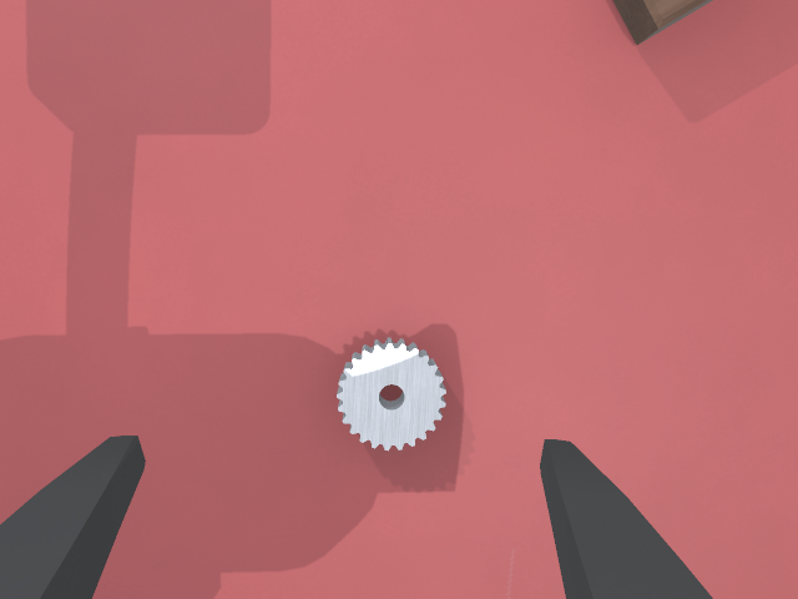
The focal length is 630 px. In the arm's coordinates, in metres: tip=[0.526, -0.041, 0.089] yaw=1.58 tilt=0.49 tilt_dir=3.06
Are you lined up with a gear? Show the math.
Gear: at (400, 411)
Spot straight below the gripper: (350, 395)
Offset right in the picture: about 0.013 m
Offset up in the picture: about -0.004 m
Picture right, in the arm's axes = (cos(yaw), sin(yaw)) = (cos(1.58), sin(1.58)) = (-0.009, 1.000)
Picture up, in the arm's axes = (-sin(yaw), cos(yaw)) = (-1.000, -0.009)
Move = offset right * picture right + offset up * picture up = 0.013 * (-0.009, 1.000) + (-0.004) * (-1.000, -0.009) = (0.004, 0.013) m
New position = tip + move = (0.526, -0.041) + (0.004, 0.013) = (0.530, -0.028) m
Distance to move = sqrt(0.004^2 + 0.013^2) = 0.014 m
Lined up (within 0.02 m)? 0.014 < 0.02, so yes
